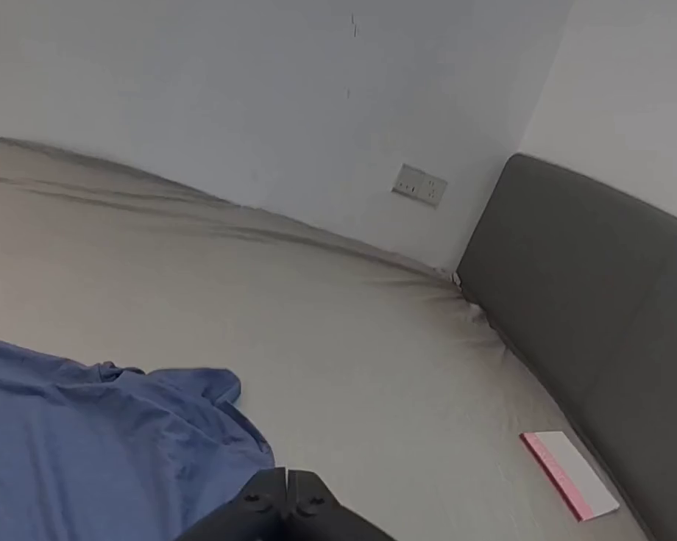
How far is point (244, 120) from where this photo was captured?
1195mm

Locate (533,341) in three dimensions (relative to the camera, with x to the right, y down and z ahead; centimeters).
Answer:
(51.4, 17.6, 101.7)

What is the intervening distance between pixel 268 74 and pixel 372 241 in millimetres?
643

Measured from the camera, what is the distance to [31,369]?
15.37 inches

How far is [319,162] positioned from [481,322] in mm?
691

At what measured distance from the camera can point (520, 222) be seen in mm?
1214

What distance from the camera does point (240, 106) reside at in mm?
1175

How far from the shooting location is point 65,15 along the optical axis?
93.2 centimetres

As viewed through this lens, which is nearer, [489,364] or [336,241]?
[489,364]

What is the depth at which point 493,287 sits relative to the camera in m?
1.256

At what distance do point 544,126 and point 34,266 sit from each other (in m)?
1.468

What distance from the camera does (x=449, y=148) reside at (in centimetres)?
134.8

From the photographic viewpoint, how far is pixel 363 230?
4.640ft

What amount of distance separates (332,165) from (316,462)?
1.010 metres

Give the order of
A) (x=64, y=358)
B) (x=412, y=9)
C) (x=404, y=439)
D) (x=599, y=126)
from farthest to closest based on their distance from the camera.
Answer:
(x=412, y=9)
(x=599, y=126)
(x=404, y=439)
(x=64, y=358)

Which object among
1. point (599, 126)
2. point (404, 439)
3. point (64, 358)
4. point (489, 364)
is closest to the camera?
point (64, 358)

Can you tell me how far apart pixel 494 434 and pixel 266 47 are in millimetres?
1146

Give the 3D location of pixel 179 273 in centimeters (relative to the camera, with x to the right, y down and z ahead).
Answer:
(-29.7, 0.3, 74.9)

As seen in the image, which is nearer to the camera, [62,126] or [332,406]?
[332,406]

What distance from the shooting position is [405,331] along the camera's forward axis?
3.000 feet

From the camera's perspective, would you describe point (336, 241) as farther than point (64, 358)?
Yes

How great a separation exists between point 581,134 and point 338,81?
2.468 feet

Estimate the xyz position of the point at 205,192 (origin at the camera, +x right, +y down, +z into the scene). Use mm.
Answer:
(-413, -251, 1259)
